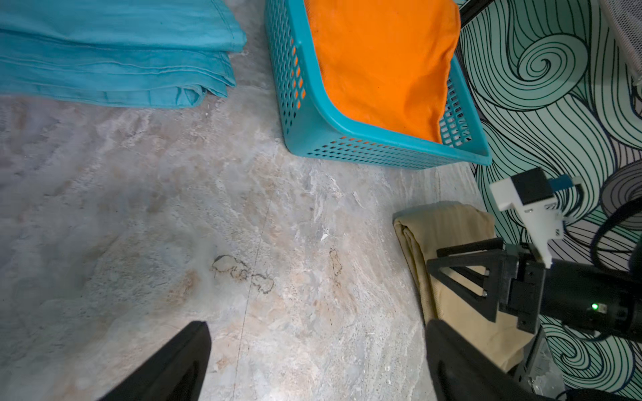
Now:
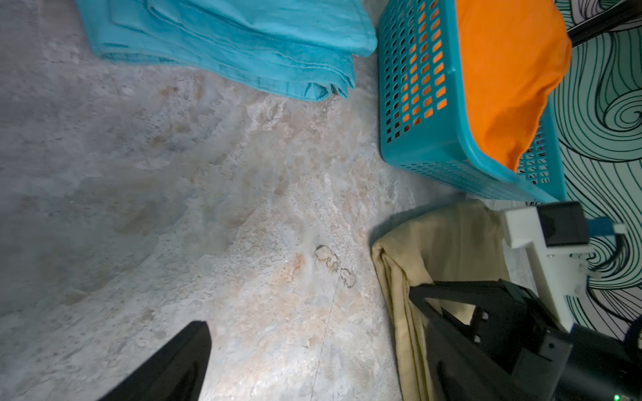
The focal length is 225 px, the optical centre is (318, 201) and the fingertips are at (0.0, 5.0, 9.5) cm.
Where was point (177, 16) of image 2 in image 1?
out of view
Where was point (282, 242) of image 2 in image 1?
[165, 263]
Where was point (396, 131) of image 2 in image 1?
[290, 120]
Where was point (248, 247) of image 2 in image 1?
[115, 279]
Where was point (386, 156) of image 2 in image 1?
[292, 148]
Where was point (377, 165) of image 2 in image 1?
[285, 159]
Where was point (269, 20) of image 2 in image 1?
[92, 29]
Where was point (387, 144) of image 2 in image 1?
[288, 135]
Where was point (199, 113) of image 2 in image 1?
[24, 143]
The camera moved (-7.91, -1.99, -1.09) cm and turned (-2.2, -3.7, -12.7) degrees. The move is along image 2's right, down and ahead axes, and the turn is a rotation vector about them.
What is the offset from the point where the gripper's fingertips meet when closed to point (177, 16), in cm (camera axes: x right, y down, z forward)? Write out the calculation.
Same point in image 1: out of view, so can't triangulate
Estimated depth ≈ 13.5 cm
Right of the camera ≈ -8.5 cm
Down from the camera ≈ -10.5 cm
Offset = (right, down, depth) - fingertips = (-8.5, -10.5, 13.5) - (0.0, 5.0, 9.5) = (-8.5, -15.5, 4.0) cm
If I closed now, would that point be between the fingertips? no
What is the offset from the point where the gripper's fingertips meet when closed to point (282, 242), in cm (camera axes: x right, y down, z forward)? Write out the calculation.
Same point in image 1: (165, 263)
Lens distortion: small
Without the rotation = (165, 263) rotated by (2.2, 3.7, 12.7) degrees = (178, 220)
Disparity in x = 178 - 282 = -104 px
Pixels from centre = 178 - 318 = -140 px
Depth = (focal length * move right - pixels from centre * move ahead) / disparity = (225 * (-7.91) - (-140) * (-1.09)) / (-104) = (-1779.75 - 152.6) / (-104) = -1932.35 / (-104) = 18.6 cm
Right of the camera ≈ -3.0 cm
Down from the camera ≈ 3.2 cm
Offset = (right, down, depth) - fingertips = (-3.0, 3.2, 18.6) - (0.0, 5.0, 9.5) = (-3.0, -1.8, 9.1) cm
If I closed now, would that point be between the fingertips? no
